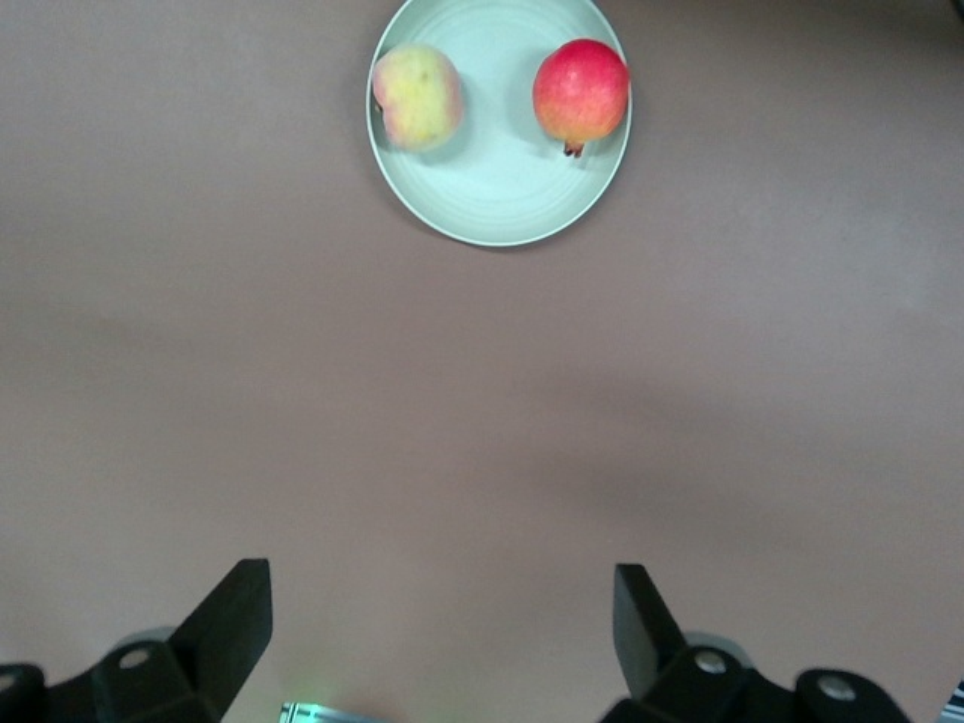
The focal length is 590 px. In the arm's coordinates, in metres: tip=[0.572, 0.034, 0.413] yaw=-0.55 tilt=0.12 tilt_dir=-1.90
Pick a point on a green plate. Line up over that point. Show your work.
Green plate: pixel (502, 198)
Where the gripper would land: (458, 328)
Offset right in the picture ≈ 0.042 m
Offset up in the picture ≈ 0.121 m
Picture right, in the arm's axes = (cos(yaw), sin(yaw)) = (cos(-0.55), sin(-0.55)) = (0.853, -0.523)
Picture up, in the arm's axes = (-sin(yaw), cos(yaw)) = (0.523, 0.853)
Move = offset right × picture right + offset up × picture up = 0.042 × (0.853, -0.523) + 0.121 × (0.523, 0.853) = (0.099, 0.081) m
Target = tip + move = (0.572, 0.034) + (0.099, 0.081) = (0.671, 0.115) m
Length of the move = √(0.099² + 0.081²) = 0.128 m
Lined up before moving (within 0.02 m)? 0.128 ≥ 0.02, so no
